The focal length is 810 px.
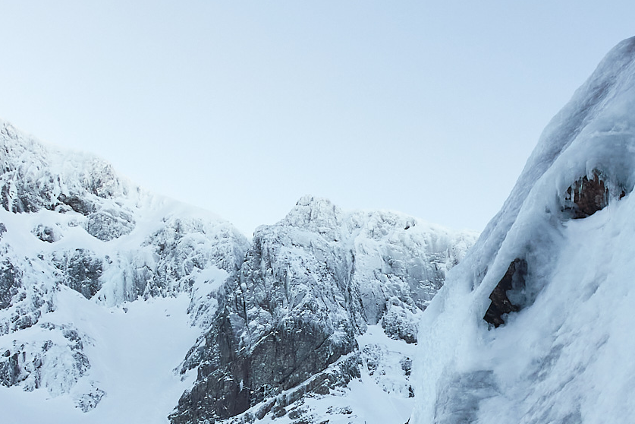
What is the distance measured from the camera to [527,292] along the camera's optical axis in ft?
38.2

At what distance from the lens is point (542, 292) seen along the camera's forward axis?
11.4 meters

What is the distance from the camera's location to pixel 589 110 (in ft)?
45.9

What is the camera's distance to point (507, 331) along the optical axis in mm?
11377

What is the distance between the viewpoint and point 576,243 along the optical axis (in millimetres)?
11354

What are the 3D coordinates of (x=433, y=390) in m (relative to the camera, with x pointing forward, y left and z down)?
(12.73, -1.88, 2.89)

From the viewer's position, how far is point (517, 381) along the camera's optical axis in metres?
10.4

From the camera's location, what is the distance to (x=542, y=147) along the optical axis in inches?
575

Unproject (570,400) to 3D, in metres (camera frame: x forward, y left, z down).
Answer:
(8.98, -2.90, 2.16)

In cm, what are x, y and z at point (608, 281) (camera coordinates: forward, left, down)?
(991, -363, 88)

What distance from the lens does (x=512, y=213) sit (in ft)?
46.4

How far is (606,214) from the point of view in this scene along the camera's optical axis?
11.1m
